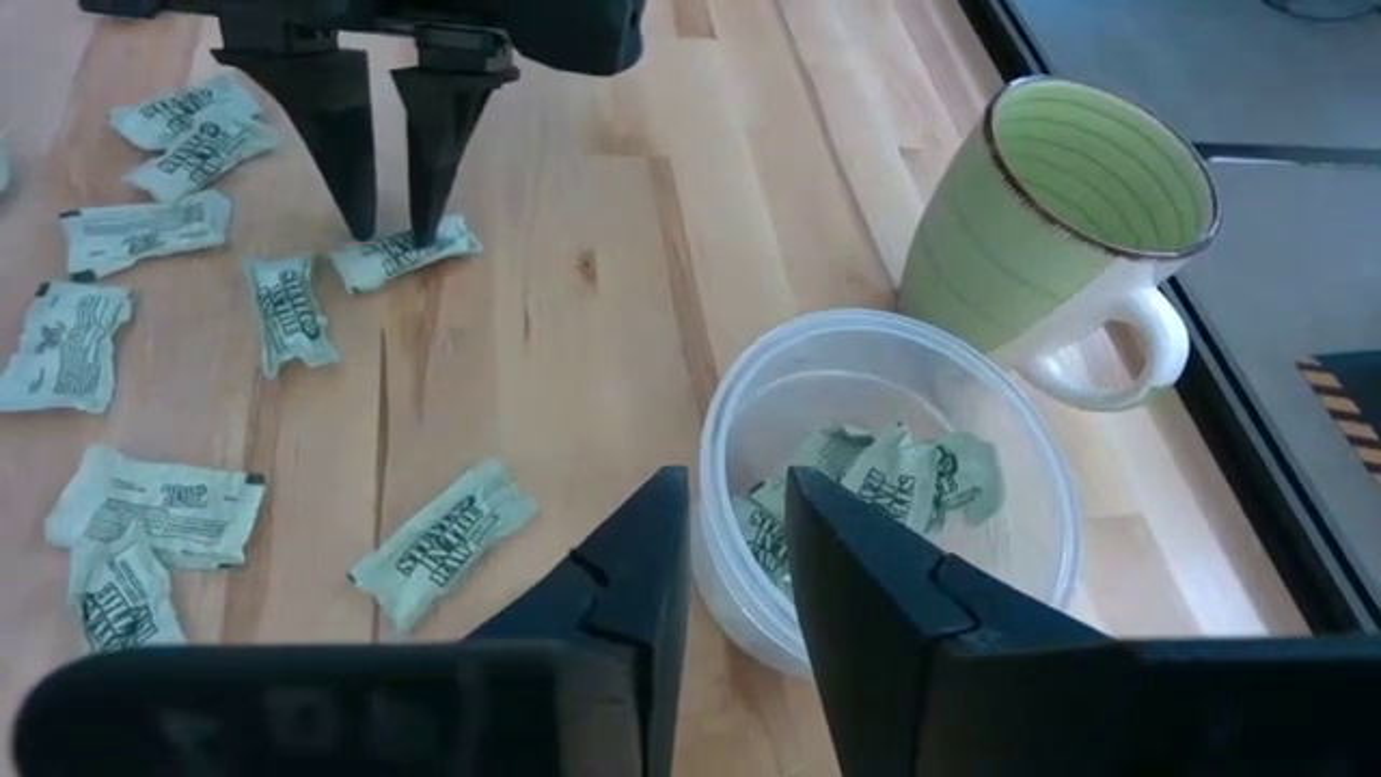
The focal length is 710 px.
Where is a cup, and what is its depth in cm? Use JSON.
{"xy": [1058, 158], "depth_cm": 27.5}
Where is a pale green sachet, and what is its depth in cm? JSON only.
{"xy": [419, 564], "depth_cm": 22.6}
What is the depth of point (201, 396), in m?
0.248
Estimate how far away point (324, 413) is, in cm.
25.3
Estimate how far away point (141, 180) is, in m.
0.281
